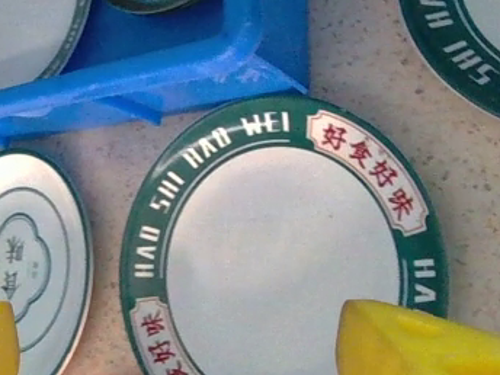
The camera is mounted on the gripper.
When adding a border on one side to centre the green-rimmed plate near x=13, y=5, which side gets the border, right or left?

left

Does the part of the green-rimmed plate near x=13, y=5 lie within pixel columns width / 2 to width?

no

